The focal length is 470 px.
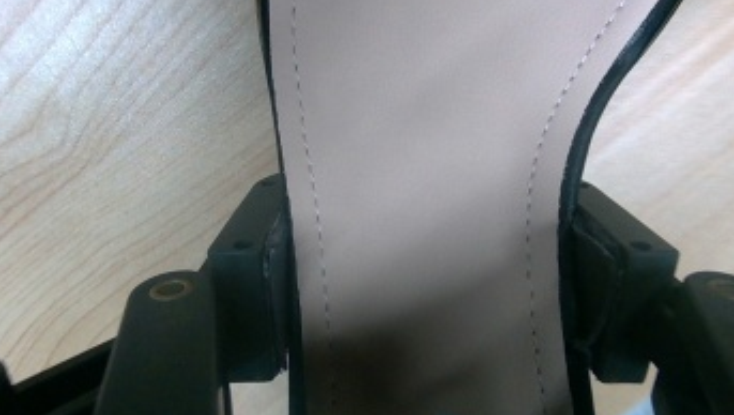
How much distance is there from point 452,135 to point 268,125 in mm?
66

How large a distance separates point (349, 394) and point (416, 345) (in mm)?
16

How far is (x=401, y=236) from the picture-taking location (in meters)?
0.09

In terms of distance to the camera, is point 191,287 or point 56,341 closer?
point 191,287

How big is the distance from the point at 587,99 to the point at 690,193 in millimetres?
85

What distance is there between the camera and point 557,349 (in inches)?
3.41

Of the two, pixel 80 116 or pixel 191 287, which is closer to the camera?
pixel 191 287

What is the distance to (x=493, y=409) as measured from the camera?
8.8 cm

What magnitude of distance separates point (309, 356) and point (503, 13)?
74 mm

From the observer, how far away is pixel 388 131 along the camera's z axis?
0.287 ft

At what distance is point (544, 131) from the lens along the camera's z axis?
8.5cm

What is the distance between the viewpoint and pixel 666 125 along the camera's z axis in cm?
13.7

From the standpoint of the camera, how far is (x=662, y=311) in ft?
0.24

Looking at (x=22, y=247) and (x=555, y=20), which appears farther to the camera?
(x=22, y=247)

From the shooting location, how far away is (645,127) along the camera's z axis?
0.14 metres

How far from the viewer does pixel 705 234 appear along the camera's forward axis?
144mm

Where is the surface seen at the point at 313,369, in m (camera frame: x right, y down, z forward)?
(-0.010, 0.032, 0.091)

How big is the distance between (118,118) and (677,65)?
163 millimetres

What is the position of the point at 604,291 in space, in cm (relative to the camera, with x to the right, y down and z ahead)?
(4.1, 1.5, 7.8)

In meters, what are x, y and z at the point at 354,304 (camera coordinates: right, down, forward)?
(-0.002, 0.019, 0.090)

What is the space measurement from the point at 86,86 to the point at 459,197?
110 millimetres
